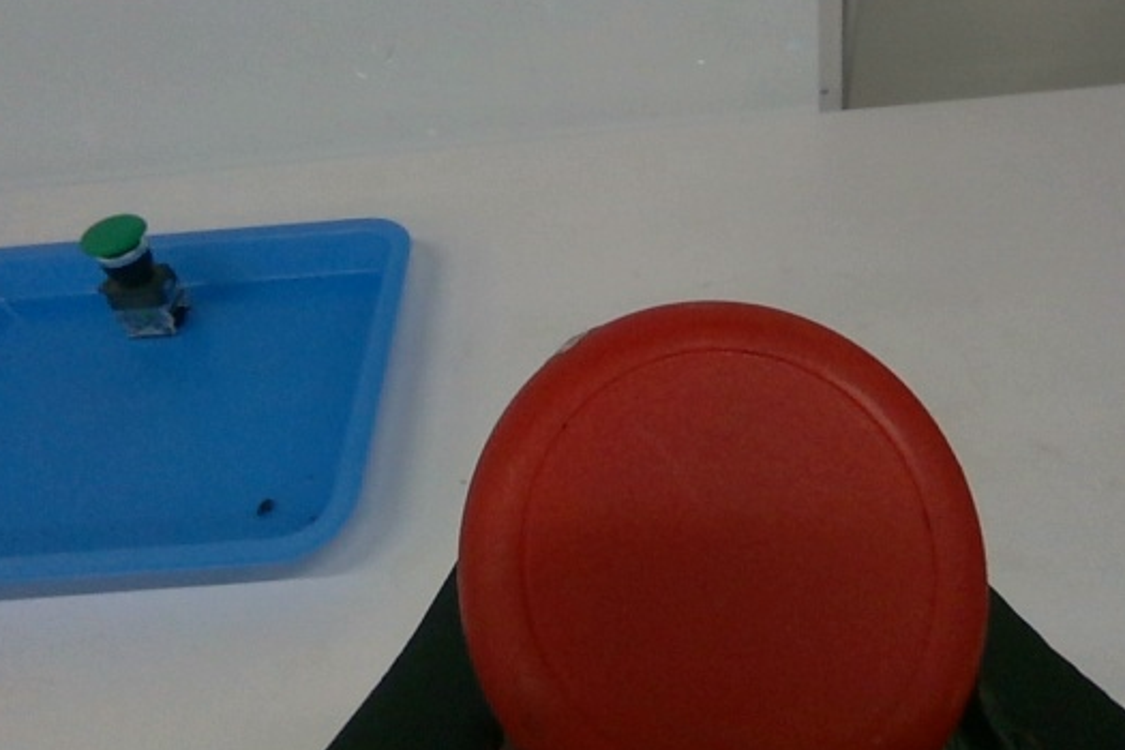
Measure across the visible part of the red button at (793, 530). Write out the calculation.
Actual size ≈ 3.8 cm
Opposite edges: (461, 530), (980, 530)
Size in pixels = 980 − 461 = 519 px
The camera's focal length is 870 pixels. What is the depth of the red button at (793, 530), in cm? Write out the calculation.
Distance = focal length × actual size / size in pixels = 870 × 3.8 / 519 = 6.4 cm
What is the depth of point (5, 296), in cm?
58.2
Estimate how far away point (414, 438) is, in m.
0.47
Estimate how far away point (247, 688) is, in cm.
37.2
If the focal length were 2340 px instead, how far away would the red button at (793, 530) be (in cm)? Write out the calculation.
Distance = focal length × actual size / size in pixels = 2340 × 3.8 / 519 = 17.1 cm
